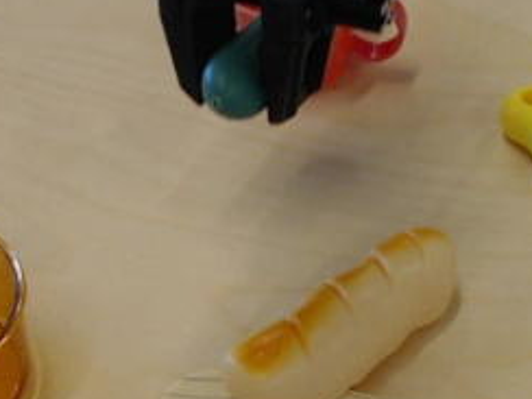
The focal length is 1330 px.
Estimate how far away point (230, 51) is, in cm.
47.3
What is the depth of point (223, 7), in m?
0.46
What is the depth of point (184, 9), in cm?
43.9
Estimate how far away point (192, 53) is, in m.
0.45
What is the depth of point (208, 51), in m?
0.46
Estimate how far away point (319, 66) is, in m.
0.46
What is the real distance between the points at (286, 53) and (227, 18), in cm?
4.5
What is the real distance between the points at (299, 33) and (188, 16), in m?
0.04
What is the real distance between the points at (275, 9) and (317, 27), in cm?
1.6
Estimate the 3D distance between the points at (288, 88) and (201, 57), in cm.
3.6
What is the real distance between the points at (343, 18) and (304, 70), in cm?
2.2
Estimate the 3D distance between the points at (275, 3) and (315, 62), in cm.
4.1
